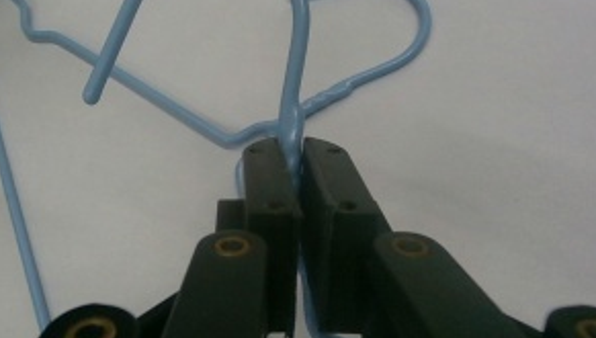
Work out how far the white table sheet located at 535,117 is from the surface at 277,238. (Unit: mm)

~125 mm

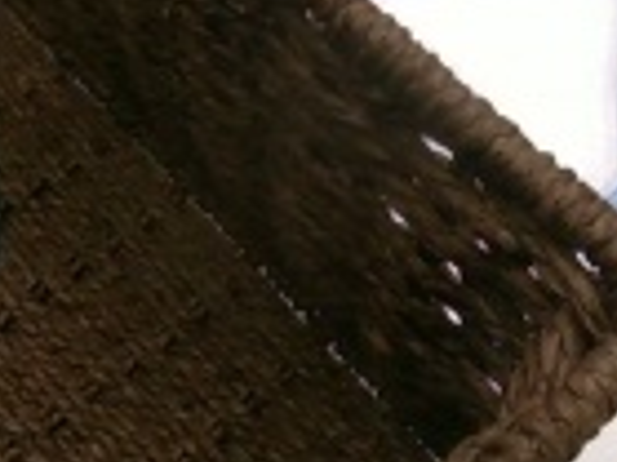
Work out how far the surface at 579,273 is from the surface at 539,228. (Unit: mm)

~8 mm

